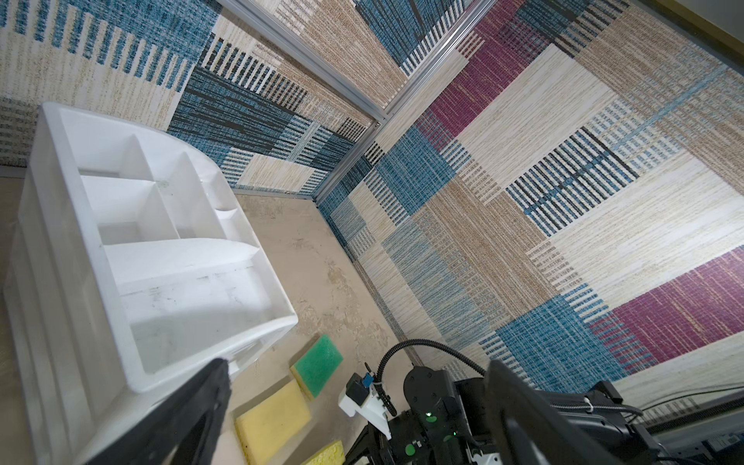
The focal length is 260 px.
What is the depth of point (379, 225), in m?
0.925
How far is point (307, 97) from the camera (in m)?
0.646
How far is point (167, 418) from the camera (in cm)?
6.7
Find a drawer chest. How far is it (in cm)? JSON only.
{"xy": [121, 250], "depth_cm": 17.9}
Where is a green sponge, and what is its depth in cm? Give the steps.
Pixel: (317, 362)
Edges: (303, 353), (329, 378)
Apparent size = sqrt((329 - 303)^2 + (378 - 353)^2) = 36 px
True size ≈ 7.5 cm
Distance from the camera = focal length * true size / apparent size = 260 * 7.5 / 36 = 54.2 cm
